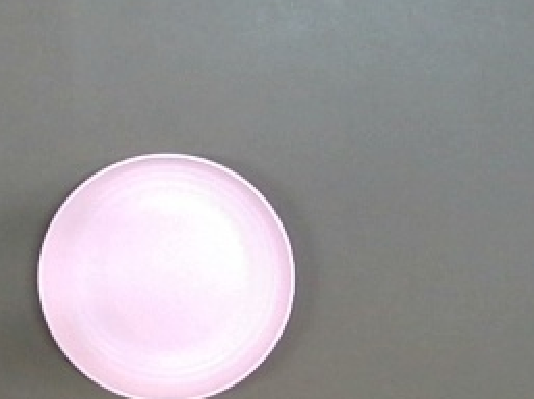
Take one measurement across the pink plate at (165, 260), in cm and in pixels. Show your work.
Physical span ≈ 19.7 cm
Opposite edges: (38, 278), (294, 278)
Span in pixels = 294 - 38 = 256 px
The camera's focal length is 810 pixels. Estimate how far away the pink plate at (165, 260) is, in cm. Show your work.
Distance from the camera = focal length · physical span / span in pixels = 810 · 19.7 / 256 = 62.3 cm
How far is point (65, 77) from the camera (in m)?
0.62
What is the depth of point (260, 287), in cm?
63.1
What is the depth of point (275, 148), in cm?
62.7
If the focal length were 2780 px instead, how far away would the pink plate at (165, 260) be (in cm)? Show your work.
Distance from the camera = focal length · physical span / span in pixels = 2780 · 19.7 / 256 = 213.9 cm
